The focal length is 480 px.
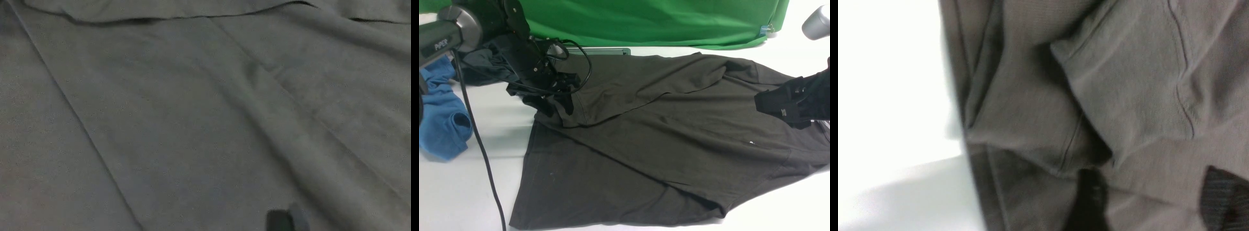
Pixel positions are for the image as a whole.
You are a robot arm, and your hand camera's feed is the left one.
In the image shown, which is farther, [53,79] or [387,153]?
[53,79]

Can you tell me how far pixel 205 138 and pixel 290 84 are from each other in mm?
86

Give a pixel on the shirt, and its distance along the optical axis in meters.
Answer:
(197, 133), 0.396 meters

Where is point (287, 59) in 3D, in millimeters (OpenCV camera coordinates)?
(71, -49, 414)

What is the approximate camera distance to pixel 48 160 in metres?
0.40

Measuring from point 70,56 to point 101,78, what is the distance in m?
0.04

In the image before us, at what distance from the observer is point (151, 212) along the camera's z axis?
370mm

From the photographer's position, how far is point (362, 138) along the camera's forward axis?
14.76 inches

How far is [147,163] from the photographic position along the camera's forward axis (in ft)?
1.28

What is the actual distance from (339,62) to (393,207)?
130 mm

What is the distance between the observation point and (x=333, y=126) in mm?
383

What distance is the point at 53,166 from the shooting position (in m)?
0.40

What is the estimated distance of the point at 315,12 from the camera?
0.43 meters

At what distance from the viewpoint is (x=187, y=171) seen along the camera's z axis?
38.2 cm

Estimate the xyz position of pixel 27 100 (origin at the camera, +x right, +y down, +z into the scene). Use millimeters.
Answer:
(-157, -13, 431)

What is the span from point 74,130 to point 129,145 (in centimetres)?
5.2

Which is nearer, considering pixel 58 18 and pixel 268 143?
pixel 268 143

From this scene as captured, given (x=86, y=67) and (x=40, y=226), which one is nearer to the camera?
(x=40, y=226)
